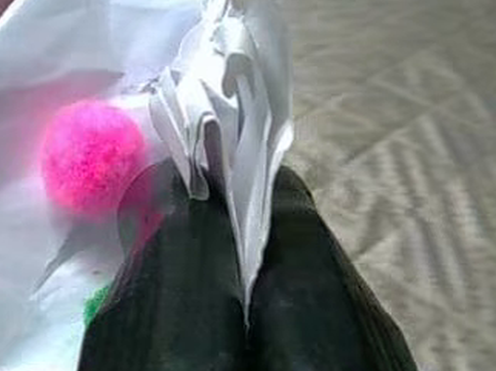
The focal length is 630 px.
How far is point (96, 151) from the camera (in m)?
0.11
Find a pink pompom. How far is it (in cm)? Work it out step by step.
Location: (93, 157)
Endpoints: (58, 204), (119, 109)
Size in pixels = √((119 - 58)² + (204 - 109)²) = 113 px
Physical size ≈ 2.0 cm
Depth = focal length · physical size / size in pixels = 630 · 2.0 / 113 = 11.2 cm
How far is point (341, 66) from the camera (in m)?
0.86
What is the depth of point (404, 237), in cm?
61.2
